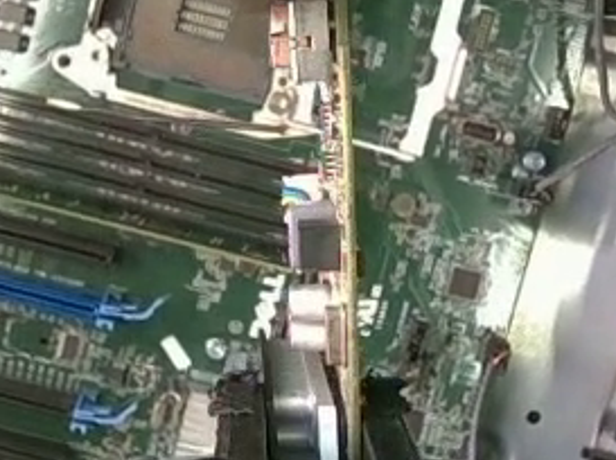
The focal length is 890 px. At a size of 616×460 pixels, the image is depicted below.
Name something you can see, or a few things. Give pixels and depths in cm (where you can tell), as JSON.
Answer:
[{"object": "CPU socket", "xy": [172, 3], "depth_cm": 32.2}, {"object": "gpu", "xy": [319, 210]}]

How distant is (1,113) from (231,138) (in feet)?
0.285

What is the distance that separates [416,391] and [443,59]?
13.6cm

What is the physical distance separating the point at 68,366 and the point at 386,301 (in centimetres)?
12.5

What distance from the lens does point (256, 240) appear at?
0.337m

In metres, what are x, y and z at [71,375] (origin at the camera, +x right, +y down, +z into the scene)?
(-0.092, 0.056, 0.345)

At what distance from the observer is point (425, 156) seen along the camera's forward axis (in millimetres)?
339

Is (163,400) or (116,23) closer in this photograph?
(116,23)

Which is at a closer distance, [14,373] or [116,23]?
[116,23]

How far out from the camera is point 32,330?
341 millimetres

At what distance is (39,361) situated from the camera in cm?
34.3

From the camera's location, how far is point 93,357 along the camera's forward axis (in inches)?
13.54

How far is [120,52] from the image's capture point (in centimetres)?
32.3

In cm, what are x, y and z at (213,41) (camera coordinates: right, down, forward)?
(-3.5, -7.0, 32.5)

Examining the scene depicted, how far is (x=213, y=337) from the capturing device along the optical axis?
34.5 cm

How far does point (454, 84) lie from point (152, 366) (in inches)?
6.26

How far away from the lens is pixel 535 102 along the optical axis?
0.338 metres
